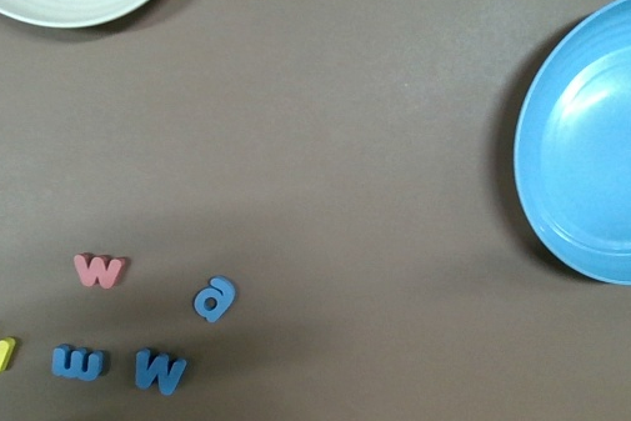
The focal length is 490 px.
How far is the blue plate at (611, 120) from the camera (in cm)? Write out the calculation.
Physical span: about 18.6 cm
Edge pixels: (609, 4), (609, 281)
Apparent span = 281 - 4 = 277 px
Depth = focal length * physical span / apparent span = 490 * 18.6 / 277 = 32.9 cm
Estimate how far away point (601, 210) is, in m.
0.356
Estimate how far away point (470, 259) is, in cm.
36.9
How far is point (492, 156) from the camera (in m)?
0.352
